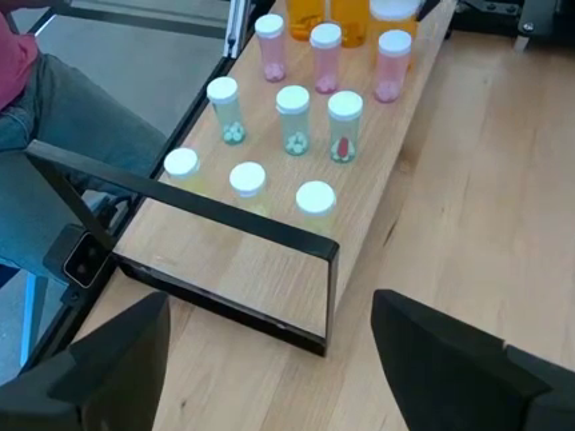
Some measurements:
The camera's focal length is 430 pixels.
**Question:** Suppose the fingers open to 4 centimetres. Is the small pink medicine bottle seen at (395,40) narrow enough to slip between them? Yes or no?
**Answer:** Yes.

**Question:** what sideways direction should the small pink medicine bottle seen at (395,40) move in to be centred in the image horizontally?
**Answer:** left

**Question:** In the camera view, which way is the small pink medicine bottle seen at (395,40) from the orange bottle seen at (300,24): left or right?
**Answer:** right

